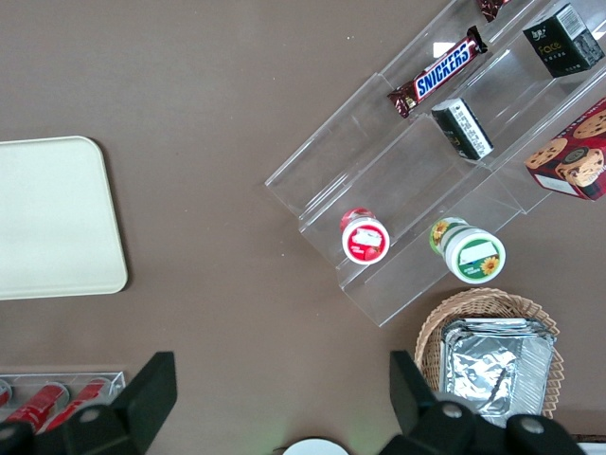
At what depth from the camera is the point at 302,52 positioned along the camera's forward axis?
1.748ft

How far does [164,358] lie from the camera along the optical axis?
5.17 inches

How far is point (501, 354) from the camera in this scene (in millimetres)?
565

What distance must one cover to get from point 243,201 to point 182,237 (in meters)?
0.118

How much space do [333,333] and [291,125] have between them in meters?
0.348

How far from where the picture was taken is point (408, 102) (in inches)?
19.17

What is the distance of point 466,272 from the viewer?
1.181 feet

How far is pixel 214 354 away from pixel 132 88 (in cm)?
44.9

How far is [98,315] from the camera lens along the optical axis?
64.6 centimetres

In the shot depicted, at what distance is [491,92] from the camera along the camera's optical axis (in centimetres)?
53.3

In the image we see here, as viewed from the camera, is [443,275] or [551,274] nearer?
[443,275]

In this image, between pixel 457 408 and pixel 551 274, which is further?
pixel 551 274

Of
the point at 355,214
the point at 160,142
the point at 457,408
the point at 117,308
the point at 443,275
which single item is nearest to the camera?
the point at 457,408

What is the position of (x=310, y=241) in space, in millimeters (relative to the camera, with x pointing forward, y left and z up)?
(585, -2, -26)

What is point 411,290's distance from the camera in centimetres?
52.5

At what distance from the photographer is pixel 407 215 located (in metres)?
0.579

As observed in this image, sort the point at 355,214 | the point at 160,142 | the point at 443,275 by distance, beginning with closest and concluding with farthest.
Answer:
the point at 355,214 < the point at 443,275 < the point at 160,142

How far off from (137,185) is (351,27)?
395mm

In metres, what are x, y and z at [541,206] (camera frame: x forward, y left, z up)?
(0.571, -0.351, 0.028)

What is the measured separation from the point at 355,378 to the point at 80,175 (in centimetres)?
56.0

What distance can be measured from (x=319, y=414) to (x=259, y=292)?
25.4cm

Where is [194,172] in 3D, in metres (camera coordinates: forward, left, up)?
(0.581, 0.176, 0.080)

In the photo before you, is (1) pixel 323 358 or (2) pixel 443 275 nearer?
(2) pixel 443 275
